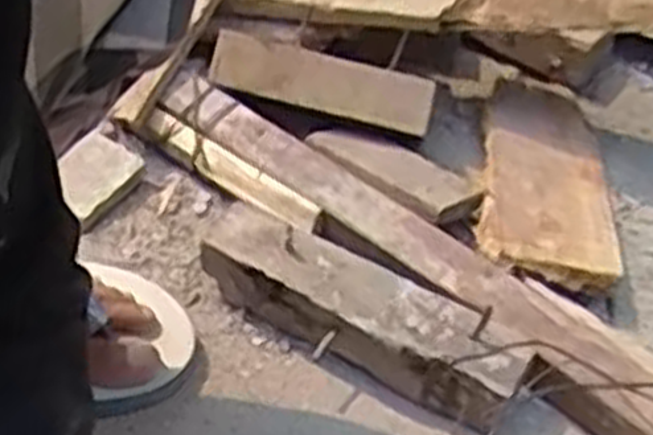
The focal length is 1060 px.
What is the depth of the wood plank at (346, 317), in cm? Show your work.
Edges: (203, 236), (516, 391)
Actual size ≈ 20.5 cm
Size in the image = √((516 − 203)² + (391 − 236)²) = 349 px
Distance = focal length × actual size / size in the image = 1060 × 20.5 / 349 = 62.3 cm
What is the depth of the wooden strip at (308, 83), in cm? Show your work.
Edges: (212, 54), (432, 111)
Actual size ≈ 15.7 cm
Size in the image = √((432 − 212)² + (111 − 54)²) = 227 px
Distance = focal length × actual size / size in the image = 1060 × 15.7 / 227 = 73.3 cm
